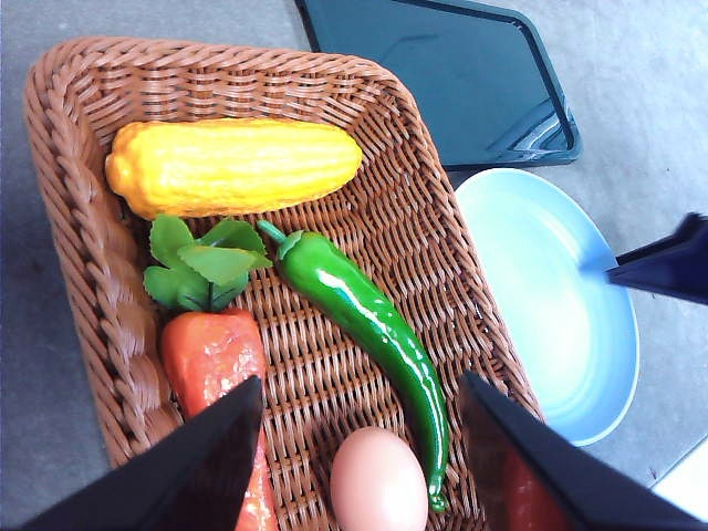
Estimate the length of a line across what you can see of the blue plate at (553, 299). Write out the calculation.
True size ≈ 20.6 cm
Edge pixels: (509, 168), (617, 427)
Size in the image = sqrt((617 - 509)^2 + (427 - 168)^2) = 281 px
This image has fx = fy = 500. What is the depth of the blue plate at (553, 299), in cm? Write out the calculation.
Distance from the camera = focal length * true size / size in the image = 500 * 20.6 / 281 = 36.7 cm
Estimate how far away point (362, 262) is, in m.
0.304
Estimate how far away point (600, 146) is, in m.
0.519
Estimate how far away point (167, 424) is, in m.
0.192
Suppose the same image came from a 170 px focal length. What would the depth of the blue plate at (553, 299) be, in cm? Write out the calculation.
Distance from the camera = focal length * true size / size in the image = 170 * 20.6 / 281 = 12.5 cm
